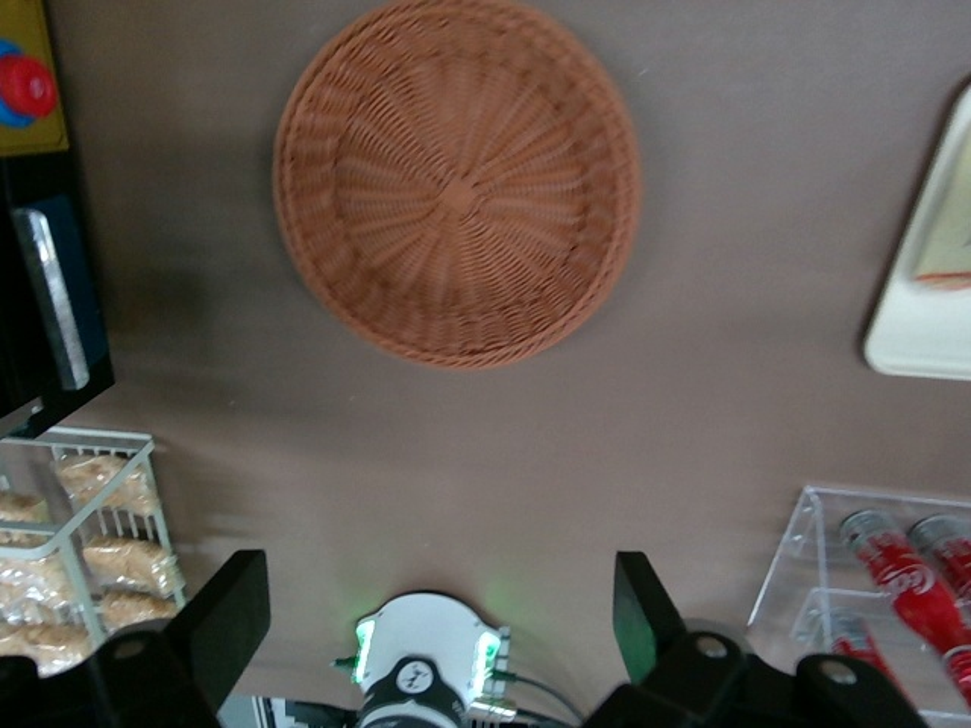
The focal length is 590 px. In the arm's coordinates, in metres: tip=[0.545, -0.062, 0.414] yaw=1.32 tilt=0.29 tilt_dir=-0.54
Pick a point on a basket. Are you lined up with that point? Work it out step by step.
Basket: pixel (457, 175)
Spot straight below the gripper: (509, 239)
Error right in the image ≈ -0.044 m
Error up in the image ≈ 0.056 m
Image right, in the arm's axes = (cos(yaw), sin(yaw)) = (cos(1.32), sin(1.32)) = (0.248, 0.969)
Image up, in the arm's axes = (-sin(yaw), cos(yaw)) = (-0.969, 0.248)
Move = error right × image right + error up × image up = -0.044 × (0.248, 0.969) + 0.056 × (-0.969, 0.248) = (-0.065, -0.029) m
New position = tip + move = (0.545, -0.062) + (-0.065, -0.029) = (0.480, -0.091) m
Length of the move = √((-0.065)² + (-0.029)²) = 0.071 m
Lined up (within 0.02 m)? 0.071 ≥ 0.02, so no
